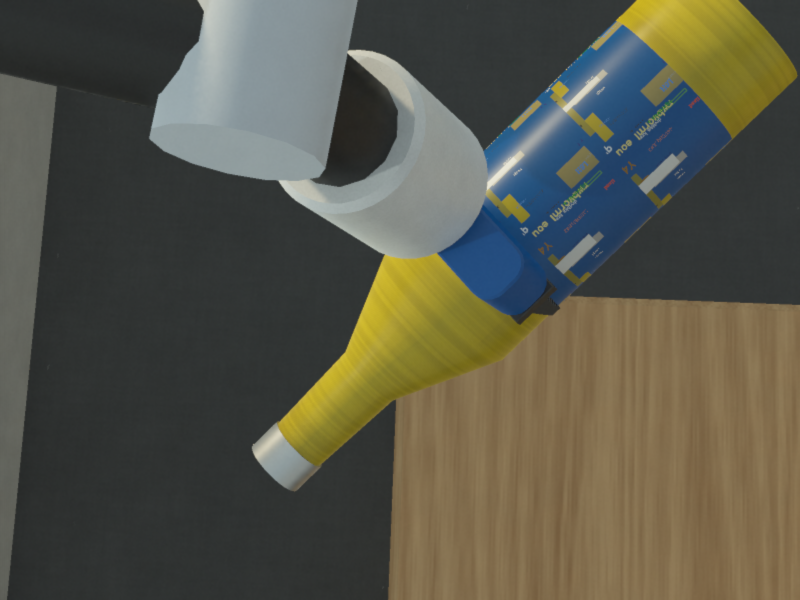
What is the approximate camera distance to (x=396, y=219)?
1.906ft

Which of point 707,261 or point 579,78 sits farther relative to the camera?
point 707,261

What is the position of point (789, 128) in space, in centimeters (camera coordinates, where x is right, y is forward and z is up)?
(39.2, 158.8, 17.2)

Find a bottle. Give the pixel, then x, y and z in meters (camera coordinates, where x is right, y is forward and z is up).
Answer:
(552,204), at (0.067, 0.696, 0.042)

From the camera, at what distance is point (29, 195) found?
150.9 centimetres

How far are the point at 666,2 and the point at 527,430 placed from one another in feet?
1.431

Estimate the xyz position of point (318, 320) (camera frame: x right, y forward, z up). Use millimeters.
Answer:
(-80, 1552, -20)

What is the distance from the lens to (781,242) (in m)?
1.566

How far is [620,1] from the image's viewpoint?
5.293 feet

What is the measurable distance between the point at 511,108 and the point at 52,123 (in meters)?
0.462

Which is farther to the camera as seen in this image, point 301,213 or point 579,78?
point 301,213

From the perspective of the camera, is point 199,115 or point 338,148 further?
point 338,148

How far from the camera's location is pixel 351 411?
73.6 centimetres

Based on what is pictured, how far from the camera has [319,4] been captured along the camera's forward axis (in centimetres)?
48.8

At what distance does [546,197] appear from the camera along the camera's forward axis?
69.6 centimetres

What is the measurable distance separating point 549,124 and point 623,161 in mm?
37

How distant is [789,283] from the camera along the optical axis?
1.558 metres

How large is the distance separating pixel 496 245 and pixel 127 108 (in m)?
1.035
